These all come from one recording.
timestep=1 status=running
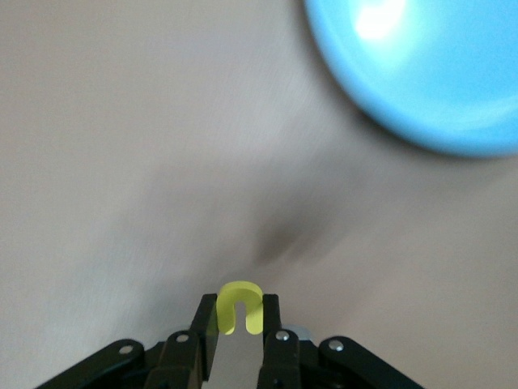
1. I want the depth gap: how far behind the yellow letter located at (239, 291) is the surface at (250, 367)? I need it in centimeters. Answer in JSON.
{"estimate_cm": 5.7}
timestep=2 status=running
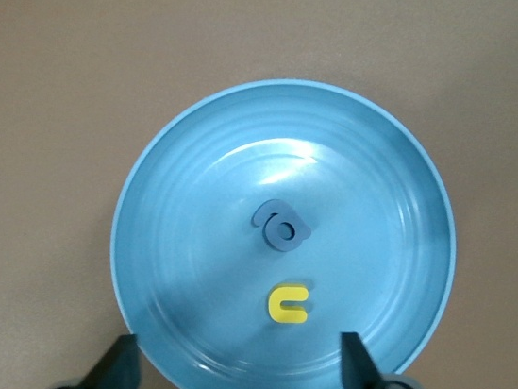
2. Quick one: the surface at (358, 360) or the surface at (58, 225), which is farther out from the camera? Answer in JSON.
{"estimate": "surface at (58, 225)"}
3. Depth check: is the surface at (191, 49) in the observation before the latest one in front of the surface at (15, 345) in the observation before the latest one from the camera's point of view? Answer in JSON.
{"estimate": true}
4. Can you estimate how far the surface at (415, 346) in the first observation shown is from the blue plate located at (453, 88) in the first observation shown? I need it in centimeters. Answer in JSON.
{"estimate_cm": 16.2}
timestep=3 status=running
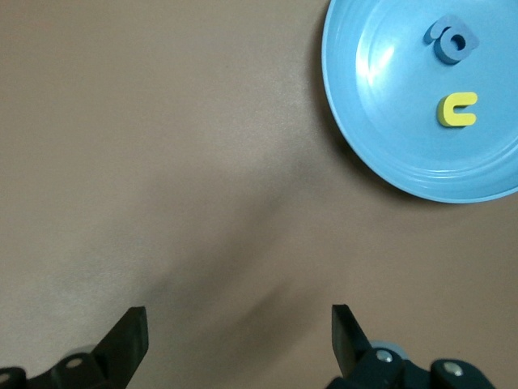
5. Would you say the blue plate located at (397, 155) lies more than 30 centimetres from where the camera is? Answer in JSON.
{"estimate": false}
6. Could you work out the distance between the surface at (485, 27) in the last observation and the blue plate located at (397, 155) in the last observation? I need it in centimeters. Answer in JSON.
{"estimate_cm": 11.2}
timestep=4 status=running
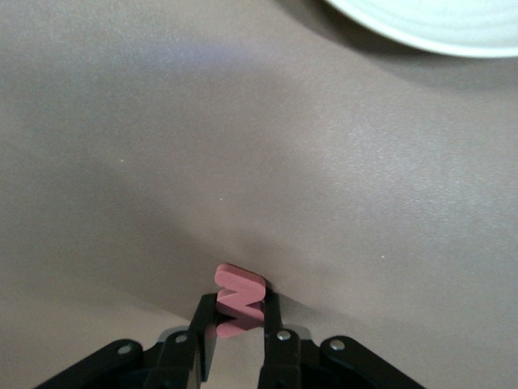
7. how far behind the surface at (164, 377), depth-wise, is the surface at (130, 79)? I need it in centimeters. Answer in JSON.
{"estimate_cm": 4.8}
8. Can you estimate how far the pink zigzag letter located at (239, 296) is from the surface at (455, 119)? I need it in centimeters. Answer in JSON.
{"estimate_cm": 12.6}
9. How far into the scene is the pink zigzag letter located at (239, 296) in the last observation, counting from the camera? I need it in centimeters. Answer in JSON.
{"estimate_cm": 14.7}
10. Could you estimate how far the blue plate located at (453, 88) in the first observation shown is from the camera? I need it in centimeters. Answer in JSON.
{"estimate_cm": 17.5}
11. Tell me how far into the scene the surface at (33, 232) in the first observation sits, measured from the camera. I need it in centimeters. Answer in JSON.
{"estimate_cm": 19.8}
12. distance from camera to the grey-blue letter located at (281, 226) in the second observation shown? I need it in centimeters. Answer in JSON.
{"estimate_cm": 22.2}
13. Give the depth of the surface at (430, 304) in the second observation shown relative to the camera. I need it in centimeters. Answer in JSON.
{"estimate_cm": 21.3}
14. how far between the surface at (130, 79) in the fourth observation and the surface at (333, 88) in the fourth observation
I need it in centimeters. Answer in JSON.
{"estimate_cm": 8.9}
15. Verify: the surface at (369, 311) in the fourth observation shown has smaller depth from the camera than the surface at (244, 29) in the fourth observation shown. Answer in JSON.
{"estimate": false}
